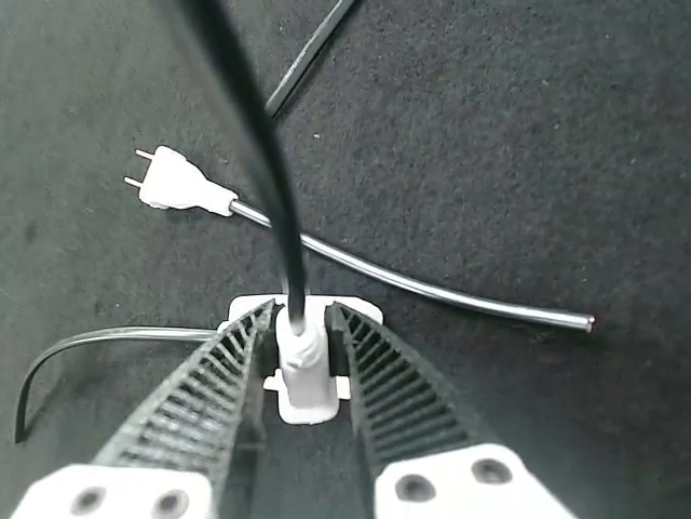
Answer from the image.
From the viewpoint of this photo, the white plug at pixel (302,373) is 4.7 in away.
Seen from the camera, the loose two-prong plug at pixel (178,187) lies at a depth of 7.7 in.
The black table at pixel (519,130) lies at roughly 6.1 in from the camera.
